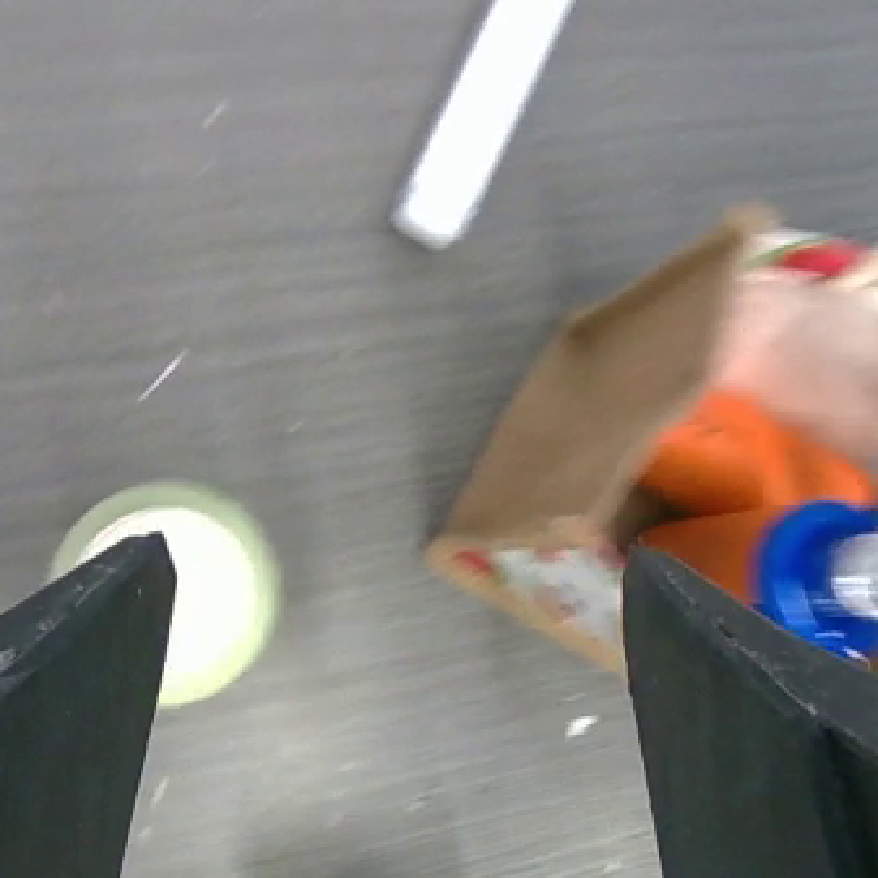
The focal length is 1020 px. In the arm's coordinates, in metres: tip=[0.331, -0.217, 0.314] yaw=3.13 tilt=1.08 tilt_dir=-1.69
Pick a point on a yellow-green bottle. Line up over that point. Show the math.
Yellow-green bottle: at (220, 592)
Going straight down, the gripper lands at: (260, 610)
Error right in the picture ≈ -0.022 m
Error up in the picture ≈ 0.001 m
Picture right, in the arm's axes = (cos(yaw), sin(yaw)) = (cos(3.13), sin(3.13)) = (-1.000, 0.012)
Picture up, in the arm's axes = (-sin(yaw), cos(yaw)) = (-0.012, -1.000)
Move = error right × picture right + error up × picture up = -0.022 × (-1.000, 0.012) + 0.001 × (-0.012, -1.000) = (0.022, -0.001) m
Target = tip + move = (0.331, -0.217) + (0.022, -0.001) = (0.353, -0.218) m
Distance to move = √(0.022² + (-0.001)²) = 0.022 m
Lined up already (within 0.02 m)? 0.022 ≥ 0.02, so no
